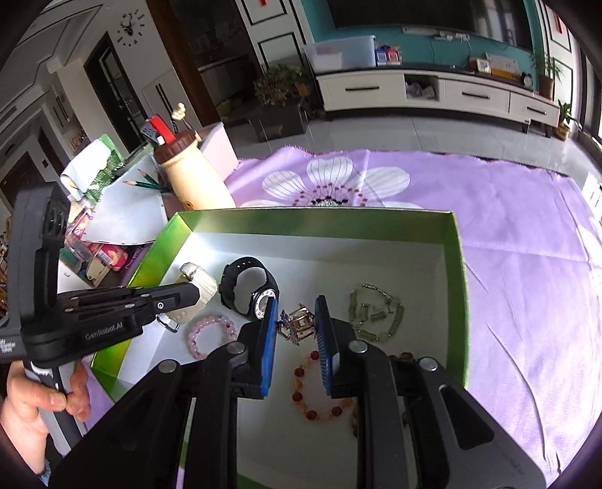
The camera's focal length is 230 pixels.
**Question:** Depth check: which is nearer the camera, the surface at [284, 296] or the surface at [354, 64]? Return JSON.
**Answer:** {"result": "surface at [284, 296]"}

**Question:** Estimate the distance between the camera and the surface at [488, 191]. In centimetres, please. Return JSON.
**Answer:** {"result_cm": 22.7}

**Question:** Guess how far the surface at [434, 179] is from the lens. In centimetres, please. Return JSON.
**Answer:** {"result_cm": 26.8}

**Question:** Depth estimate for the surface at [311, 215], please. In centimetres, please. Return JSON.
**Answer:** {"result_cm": 18.6}

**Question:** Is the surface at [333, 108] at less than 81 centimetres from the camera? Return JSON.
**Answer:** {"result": false}

